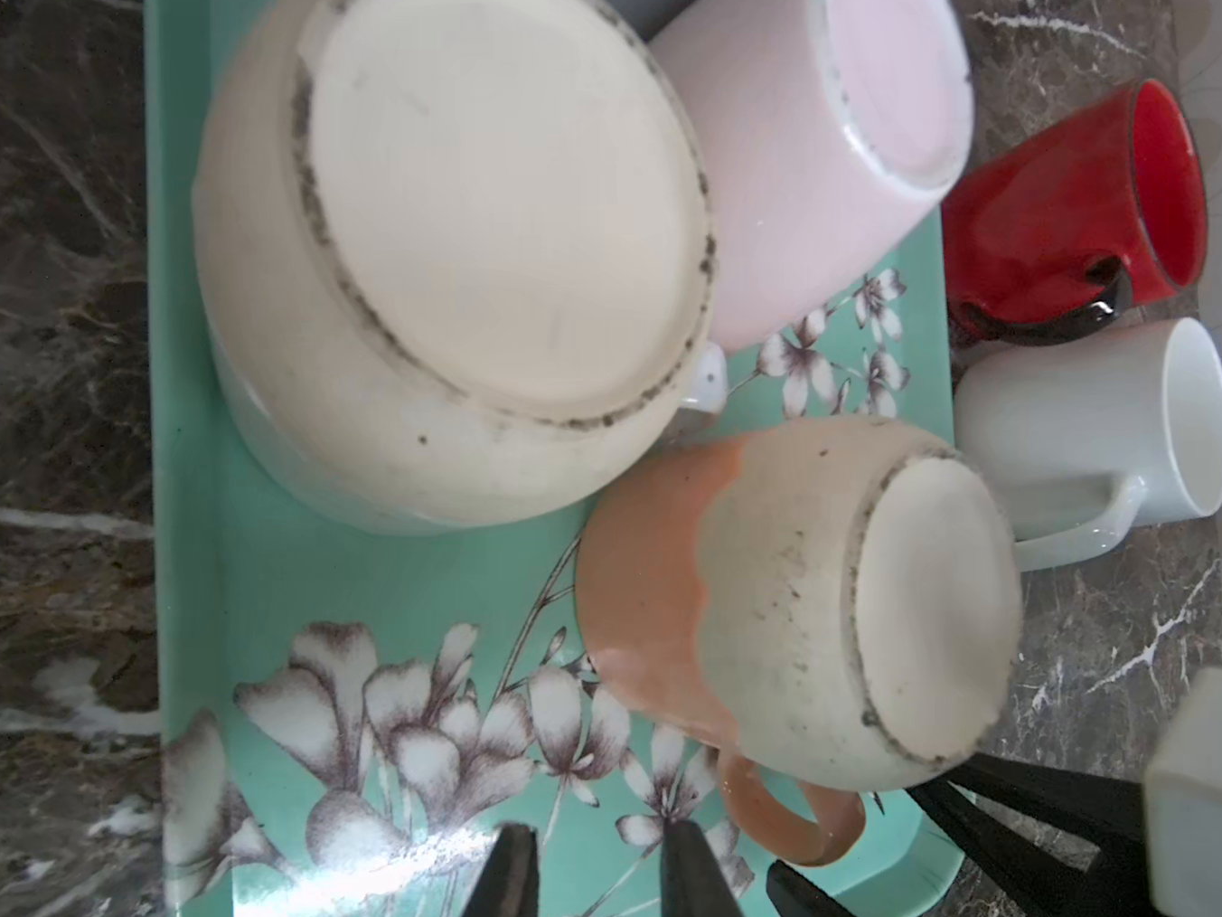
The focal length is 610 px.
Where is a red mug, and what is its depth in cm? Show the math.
Position in the image: (1077, 223)
Opposite edges: (1032, 137), (1114, 318)
Size in the image = sqrt((1114 - 1032)^2 + (318 - 137)^2) = 199 px
Physical size ≈ 9.1 cm
Depth = focal length * physical size / size in the image = 610 * 9.1 / 199 = 27.9 cm
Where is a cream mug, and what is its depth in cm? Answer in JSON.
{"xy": [456, 223], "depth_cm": 8.3}
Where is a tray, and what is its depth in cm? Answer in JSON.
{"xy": [336, 807], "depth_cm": 15.7}
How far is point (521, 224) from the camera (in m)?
0.088
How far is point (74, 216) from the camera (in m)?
0.139
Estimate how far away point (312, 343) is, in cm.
7.8
